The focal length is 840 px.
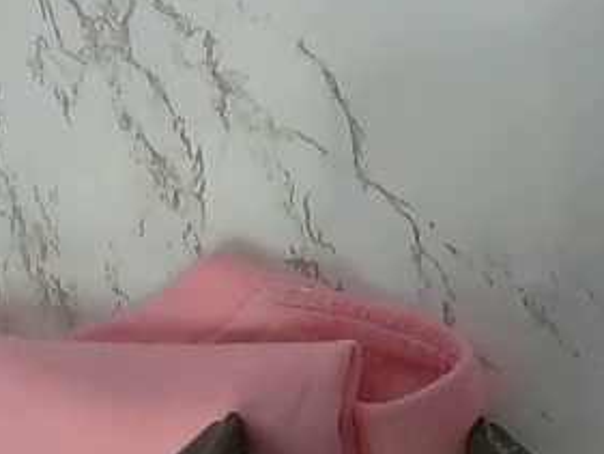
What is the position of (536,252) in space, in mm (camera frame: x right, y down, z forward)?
(39, 4, 138)

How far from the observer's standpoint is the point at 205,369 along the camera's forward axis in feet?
0.537

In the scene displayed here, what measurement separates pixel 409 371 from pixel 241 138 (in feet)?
0.188

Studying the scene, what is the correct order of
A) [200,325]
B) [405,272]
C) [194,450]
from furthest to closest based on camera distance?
[200,325], [405,272], [194,450]

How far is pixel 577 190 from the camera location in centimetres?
13.3

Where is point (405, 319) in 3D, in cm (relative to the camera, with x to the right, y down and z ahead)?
(1.9, 1.7, 15.4)

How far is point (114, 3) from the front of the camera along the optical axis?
189 millimetres

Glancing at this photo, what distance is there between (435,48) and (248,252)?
5.7 cm

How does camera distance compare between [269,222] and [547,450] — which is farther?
[269,222]

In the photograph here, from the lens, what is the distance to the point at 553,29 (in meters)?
0.134

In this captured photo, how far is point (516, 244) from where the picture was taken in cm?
14.0

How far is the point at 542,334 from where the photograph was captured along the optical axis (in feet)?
0.455

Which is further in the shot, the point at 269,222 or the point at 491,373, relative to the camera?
the point at 269,222

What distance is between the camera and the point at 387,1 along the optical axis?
15.0cm

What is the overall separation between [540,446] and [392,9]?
8.0 centimetres

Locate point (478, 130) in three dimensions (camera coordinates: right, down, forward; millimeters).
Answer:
(30, -16, 142)

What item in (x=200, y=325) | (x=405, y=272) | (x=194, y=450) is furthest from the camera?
(x=200, y=325)

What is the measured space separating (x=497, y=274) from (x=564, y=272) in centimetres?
1.2

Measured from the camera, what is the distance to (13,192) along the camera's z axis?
0.216m

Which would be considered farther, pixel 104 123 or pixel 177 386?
pixel 104 123

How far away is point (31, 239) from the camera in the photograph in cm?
21.4

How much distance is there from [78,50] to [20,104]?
25 millimetres

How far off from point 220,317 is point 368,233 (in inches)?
1.56
